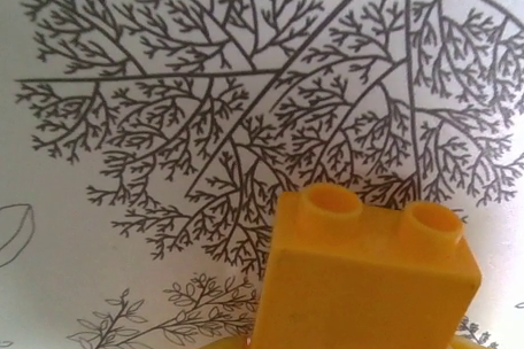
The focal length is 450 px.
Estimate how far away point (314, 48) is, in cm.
6.2
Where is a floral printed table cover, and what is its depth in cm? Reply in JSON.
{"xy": [163, 71], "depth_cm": 6.4}
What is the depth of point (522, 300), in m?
0.09
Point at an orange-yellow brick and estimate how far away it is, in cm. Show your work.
Location: (370, 286)
Opposite edges: (262, 292), (455, 328)
Size in the image = √((455 - 262)² + (328 - 292)²) = 196 px
Actual size ≈ 3.0 cm
Depth = focal length × actual size / size in the image = 450 × 3.0 / 196 = 6.9 cm
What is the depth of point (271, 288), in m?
0.07
